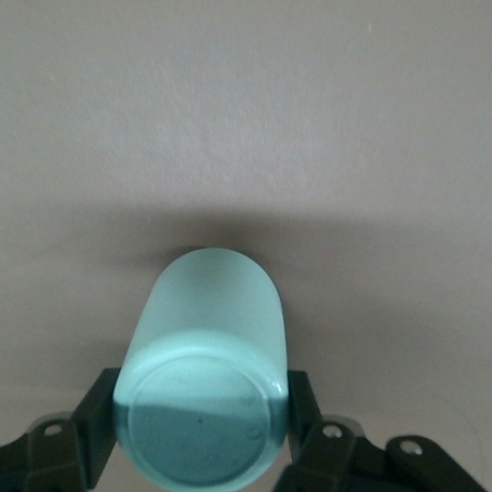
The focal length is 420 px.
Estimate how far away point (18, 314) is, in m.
0.21
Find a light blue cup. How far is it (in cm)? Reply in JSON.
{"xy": [202, 386], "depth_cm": 12.6}
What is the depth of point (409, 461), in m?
0.10
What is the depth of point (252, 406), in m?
0.13
